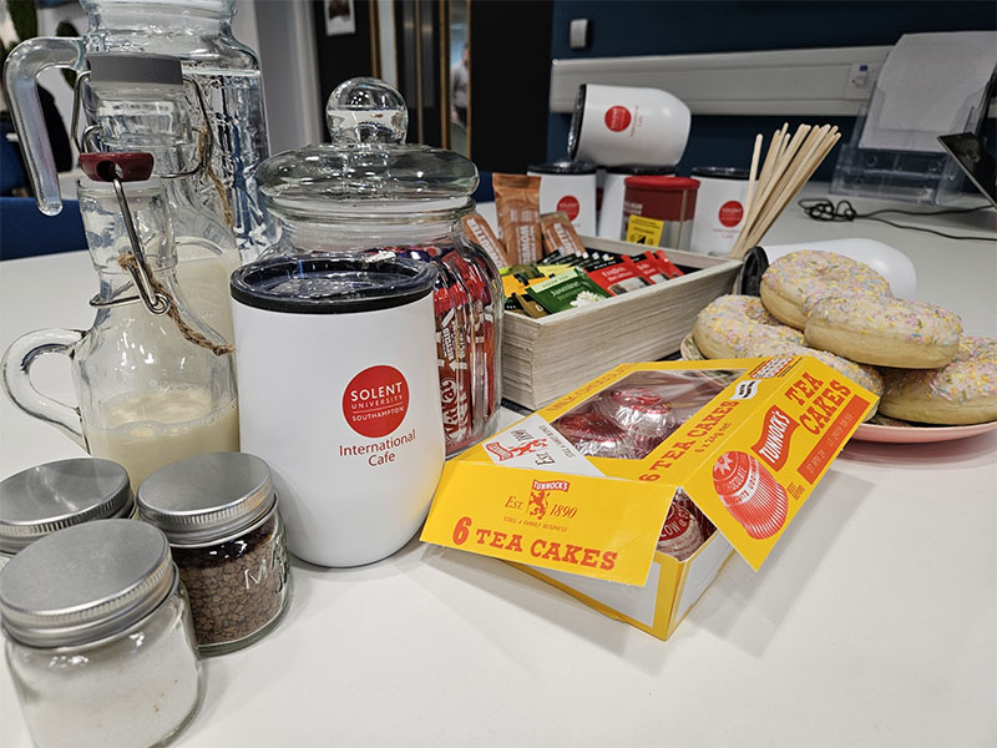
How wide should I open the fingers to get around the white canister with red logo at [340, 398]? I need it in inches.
Roughly 2.9 inches.
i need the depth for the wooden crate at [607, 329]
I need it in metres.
Estimated at 0.490 metres.
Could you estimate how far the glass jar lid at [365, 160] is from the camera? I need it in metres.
Approximately 0.377 metres.
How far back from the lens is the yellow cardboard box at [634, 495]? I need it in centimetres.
Its depth is about 30.3 centimetres.
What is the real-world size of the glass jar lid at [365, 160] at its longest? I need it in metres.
0.098 metres, roughly.
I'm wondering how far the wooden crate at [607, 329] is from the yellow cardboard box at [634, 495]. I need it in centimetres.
It's about 20.0 centimetres.
